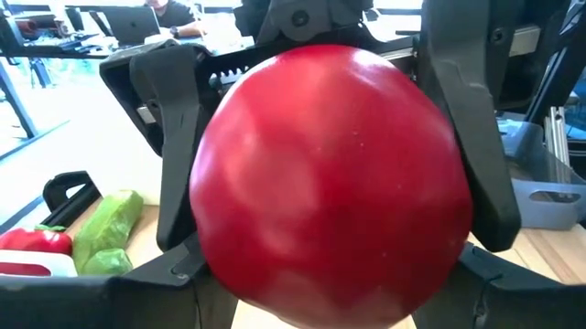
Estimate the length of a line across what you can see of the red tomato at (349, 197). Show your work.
True size: about 6.2 cm
Edges: (208, 127), (459, 252)
Apparent size = sqrt((459 - 208)^2 + (252 - 127)^2) = 280 px
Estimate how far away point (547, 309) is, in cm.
4.4
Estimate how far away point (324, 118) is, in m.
0.056
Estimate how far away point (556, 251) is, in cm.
37.5
